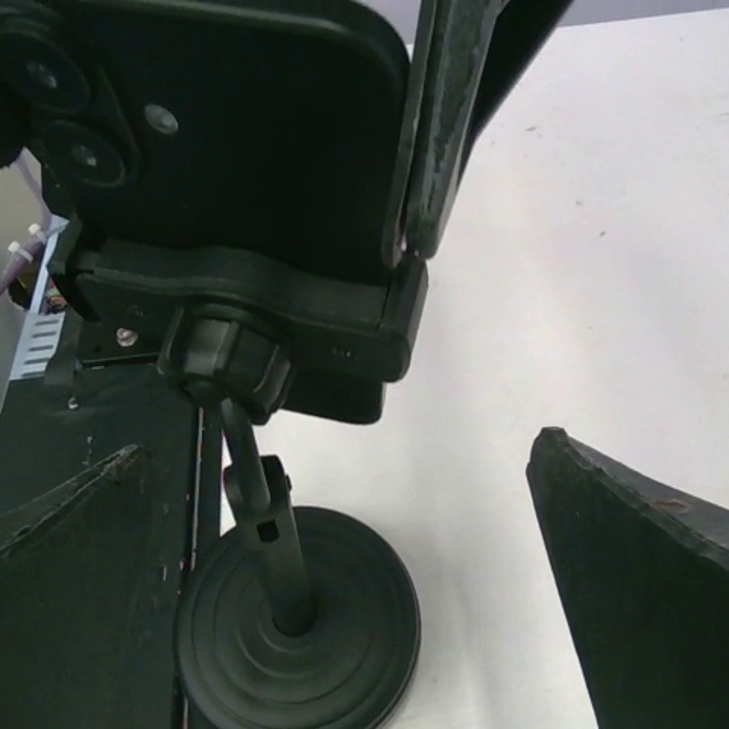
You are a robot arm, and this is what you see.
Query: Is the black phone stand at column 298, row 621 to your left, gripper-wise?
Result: Yes
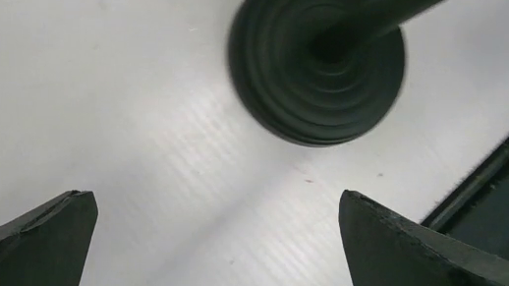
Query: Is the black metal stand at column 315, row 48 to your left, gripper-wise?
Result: No
